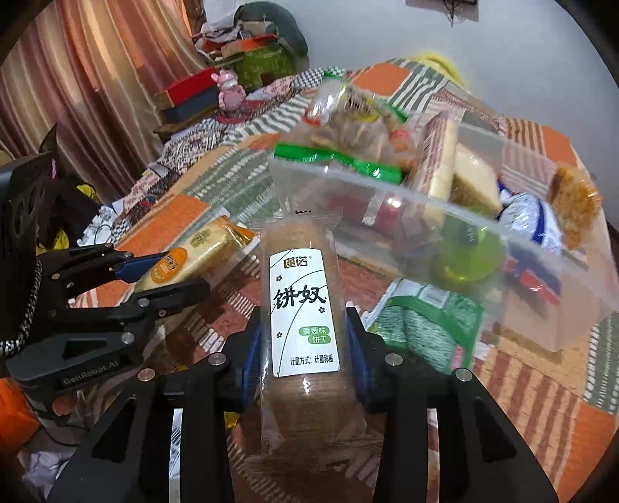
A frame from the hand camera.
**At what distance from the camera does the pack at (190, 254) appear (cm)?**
14.0

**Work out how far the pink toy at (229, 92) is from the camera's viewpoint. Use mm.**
810

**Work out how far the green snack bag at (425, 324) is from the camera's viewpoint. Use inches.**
4.3

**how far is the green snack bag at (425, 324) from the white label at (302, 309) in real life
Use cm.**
6.8

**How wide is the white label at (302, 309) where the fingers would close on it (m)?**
0.025

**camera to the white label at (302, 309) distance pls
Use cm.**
9.1

